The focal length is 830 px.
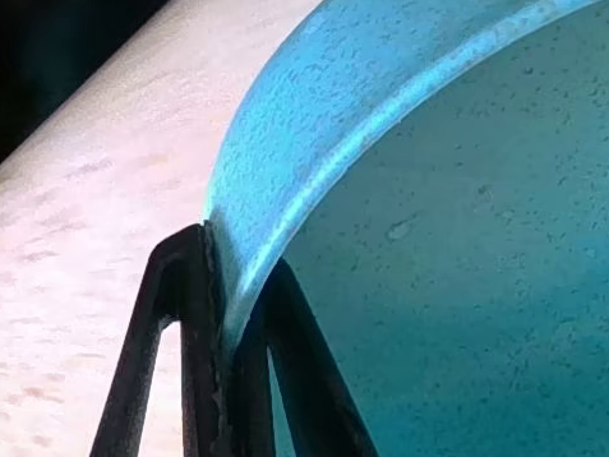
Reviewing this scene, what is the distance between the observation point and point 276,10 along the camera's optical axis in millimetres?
206

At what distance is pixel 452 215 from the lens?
0.556 feet

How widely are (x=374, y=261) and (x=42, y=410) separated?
100 millimetres

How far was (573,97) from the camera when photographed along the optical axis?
15.9cm

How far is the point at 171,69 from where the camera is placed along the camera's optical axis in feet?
0.650

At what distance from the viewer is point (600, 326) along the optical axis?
179mm

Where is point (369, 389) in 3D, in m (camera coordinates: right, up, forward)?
(0.013, -0.034, 0.176)

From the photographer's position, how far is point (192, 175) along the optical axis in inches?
8.18

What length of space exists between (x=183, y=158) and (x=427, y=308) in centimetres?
7.0

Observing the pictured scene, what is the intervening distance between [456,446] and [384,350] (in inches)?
0.92

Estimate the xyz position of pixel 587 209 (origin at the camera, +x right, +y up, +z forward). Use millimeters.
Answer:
(52, 3, 173)

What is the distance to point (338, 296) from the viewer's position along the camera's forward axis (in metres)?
0.171

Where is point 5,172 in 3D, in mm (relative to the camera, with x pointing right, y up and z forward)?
(-70, 14, 188)

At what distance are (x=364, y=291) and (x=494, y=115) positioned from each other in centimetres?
4.1

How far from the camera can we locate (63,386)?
210mm

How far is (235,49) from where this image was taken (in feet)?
0.669

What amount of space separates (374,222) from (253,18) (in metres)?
0.067

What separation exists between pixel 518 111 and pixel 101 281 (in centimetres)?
10.5
